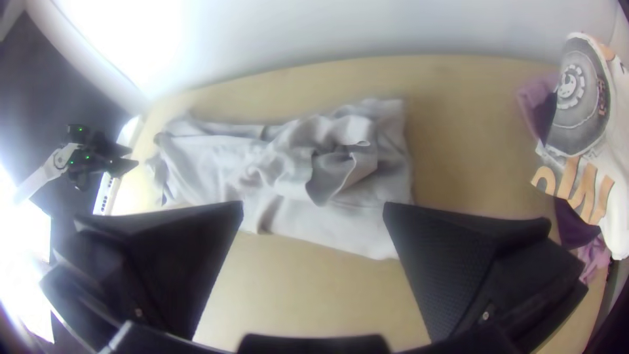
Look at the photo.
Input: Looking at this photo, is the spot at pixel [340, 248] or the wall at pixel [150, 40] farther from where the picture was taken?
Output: the wall at pixel [150, 40]
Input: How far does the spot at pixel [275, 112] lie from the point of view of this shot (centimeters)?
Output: ~39 cm
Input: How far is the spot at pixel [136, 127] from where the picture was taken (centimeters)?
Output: ~63 cm
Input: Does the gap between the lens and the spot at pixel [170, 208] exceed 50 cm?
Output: nope
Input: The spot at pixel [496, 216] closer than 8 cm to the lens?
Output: nope
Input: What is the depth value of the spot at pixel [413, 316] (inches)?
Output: ~7 in
